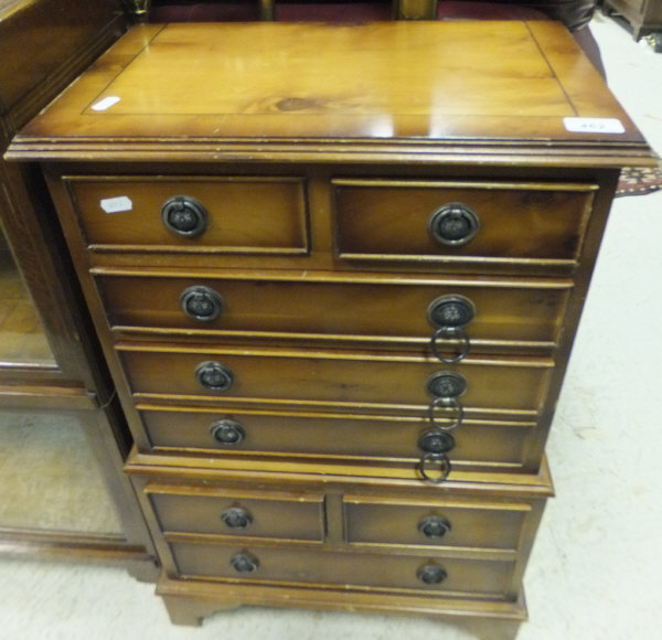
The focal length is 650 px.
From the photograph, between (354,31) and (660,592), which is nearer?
(354,31)

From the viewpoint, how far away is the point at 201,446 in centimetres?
93

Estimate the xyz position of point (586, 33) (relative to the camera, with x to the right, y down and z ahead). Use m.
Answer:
(0.46, -0.52, 1.16)

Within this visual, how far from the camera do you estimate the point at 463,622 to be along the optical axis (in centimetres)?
108

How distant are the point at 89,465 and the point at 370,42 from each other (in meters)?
0.79

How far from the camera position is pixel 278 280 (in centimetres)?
74

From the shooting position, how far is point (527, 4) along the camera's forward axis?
1.03 meters

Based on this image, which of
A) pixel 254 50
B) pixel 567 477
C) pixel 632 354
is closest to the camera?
pixel 254 50

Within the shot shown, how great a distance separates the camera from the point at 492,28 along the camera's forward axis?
89 centimetres

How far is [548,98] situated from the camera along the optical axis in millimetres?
695

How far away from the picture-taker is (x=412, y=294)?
2.42ft

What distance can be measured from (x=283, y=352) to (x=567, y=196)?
1.23 ft

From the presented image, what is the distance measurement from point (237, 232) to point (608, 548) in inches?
38.6

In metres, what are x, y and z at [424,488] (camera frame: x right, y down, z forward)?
(0.13, 0.24, 0.91)

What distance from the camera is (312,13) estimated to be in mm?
1034

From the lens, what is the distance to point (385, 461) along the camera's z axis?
0.91 m

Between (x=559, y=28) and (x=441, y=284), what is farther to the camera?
(x=559, y=28)

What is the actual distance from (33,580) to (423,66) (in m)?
1.14

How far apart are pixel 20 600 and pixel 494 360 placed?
39.1 inches

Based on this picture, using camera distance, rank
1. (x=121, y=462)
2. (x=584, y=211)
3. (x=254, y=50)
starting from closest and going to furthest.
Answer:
1. (x=584, y=211)
2. (x=254, y=50)
3. (x=121, y=462)

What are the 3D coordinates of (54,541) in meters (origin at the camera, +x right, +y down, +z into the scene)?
(-0.51, 0.41, 1.18)

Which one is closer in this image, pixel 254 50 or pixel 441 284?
pixel 441 284

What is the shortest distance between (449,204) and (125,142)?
336 millimetres
